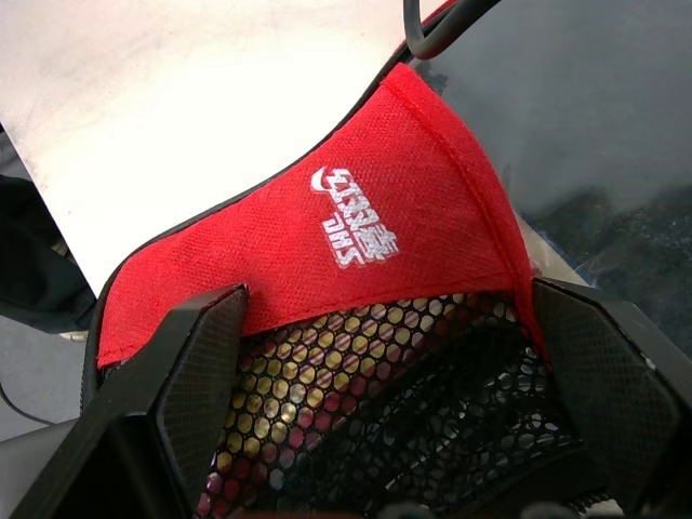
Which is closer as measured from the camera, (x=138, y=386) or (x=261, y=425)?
(x=138, y=386)

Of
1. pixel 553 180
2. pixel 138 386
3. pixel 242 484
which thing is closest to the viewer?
pixel 138 386

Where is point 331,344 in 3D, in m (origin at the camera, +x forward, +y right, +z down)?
(0.097, -0.002, 0.020)

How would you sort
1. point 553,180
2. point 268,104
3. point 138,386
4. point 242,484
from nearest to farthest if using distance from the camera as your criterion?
point 138,386
point 242,484
point 553,180
point 268,104

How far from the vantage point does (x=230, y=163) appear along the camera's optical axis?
17.4cm

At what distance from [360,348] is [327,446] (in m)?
0.02

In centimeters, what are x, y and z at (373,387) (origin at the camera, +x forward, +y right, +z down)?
(9.5, 0.7, 2.9)

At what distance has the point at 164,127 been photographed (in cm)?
18.9

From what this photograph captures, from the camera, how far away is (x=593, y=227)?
12.3 centimetres

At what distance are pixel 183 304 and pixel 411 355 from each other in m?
0.05

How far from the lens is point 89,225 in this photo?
170 millimetres

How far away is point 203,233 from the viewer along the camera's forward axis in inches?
4.66

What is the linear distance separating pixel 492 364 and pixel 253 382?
5.6 cm

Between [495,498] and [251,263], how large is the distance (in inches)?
3.06

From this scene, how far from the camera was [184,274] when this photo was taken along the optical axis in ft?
0.37

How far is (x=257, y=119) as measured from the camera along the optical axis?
0.593ft

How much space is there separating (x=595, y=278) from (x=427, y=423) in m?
0.07

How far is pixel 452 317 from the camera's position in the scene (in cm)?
10.0

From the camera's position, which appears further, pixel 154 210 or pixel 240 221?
pixel 154 210

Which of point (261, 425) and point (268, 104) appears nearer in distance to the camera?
point (261, 425)

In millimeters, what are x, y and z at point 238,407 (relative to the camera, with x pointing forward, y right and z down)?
(98, -24, 34)

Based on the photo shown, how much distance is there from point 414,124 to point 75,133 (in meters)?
0.17

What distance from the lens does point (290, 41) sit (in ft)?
0.63
